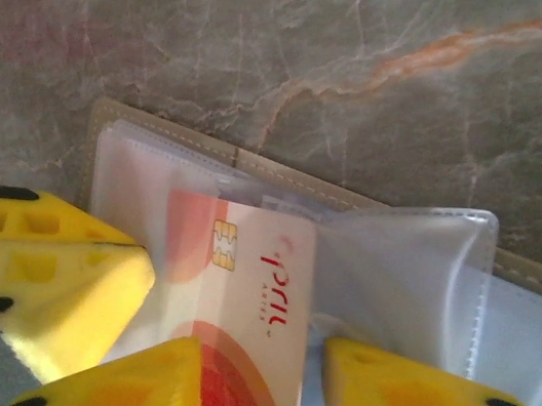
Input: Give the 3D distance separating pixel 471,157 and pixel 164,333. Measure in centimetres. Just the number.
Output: 9.2
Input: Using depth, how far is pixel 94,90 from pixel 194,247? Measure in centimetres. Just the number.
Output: 7.4
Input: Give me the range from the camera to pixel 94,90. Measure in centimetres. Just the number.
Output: 13.9
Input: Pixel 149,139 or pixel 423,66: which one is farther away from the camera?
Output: pixel 149,139
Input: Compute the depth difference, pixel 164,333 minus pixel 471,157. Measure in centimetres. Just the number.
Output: 3.3
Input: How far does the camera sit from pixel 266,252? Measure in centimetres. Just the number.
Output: 9.2
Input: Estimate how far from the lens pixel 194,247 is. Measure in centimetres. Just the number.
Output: 10.6
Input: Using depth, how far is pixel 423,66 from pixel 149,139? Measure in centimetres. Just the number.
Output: 8.2
